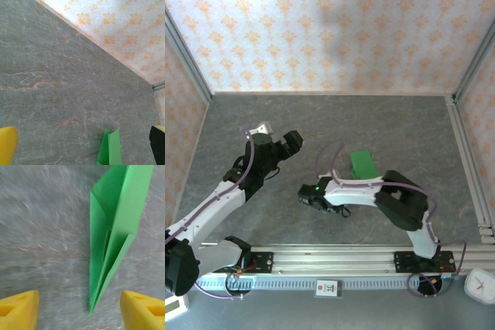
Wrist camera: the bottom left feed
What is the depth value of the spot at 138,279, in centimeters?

About 21.6 cm from the camera.

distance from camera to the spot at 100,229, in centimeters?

Estimated at 15.3 cm.

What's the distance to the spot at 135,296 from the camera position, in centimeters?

Approximately 8.2 cm.

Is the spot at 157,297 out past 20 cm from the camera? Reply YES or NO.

YES

